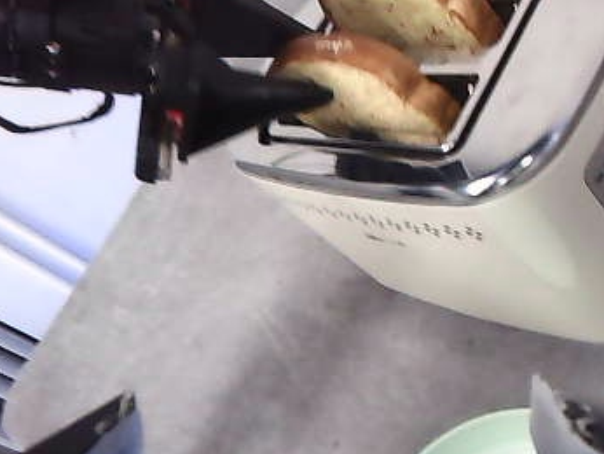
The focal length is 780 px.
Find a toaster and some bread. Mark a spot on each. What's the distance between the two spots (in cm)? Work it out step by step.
Toaster: pixel (562, 215), depth ≈ 35.8 cm
Bread: pixel (384, 98), depth ≈ 38.0 cm
Offset across the image ≈ 9.8 cm
Depth offset = 38.0 - 35.8 = 2.2 cm
Straight-line distance = √(offset across the image² + depth offset²) = √(9.8² + 2.2²) = 10.0 cm
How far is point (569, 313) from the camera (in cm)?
42.3
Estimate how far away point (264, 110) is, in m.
0.387
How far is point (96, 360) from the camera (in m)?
0.827
